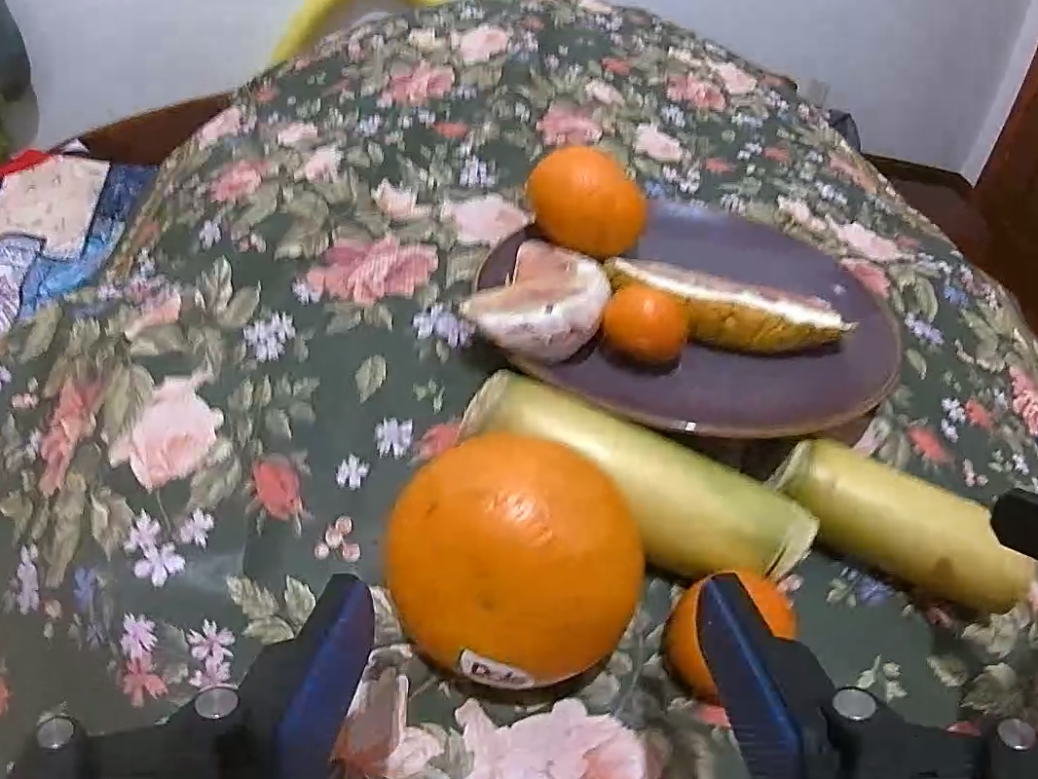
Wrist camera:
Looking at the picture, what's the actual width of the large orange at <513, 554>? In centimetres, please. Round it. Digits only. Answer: 6
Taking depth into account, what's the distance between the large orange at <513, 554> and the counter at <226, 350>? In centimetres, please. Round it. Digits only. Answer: 16
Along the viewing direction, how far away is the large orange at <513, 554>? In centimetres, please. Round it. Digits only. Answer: 13
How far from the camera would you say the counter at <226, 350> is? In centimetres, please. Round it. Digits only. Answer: 21
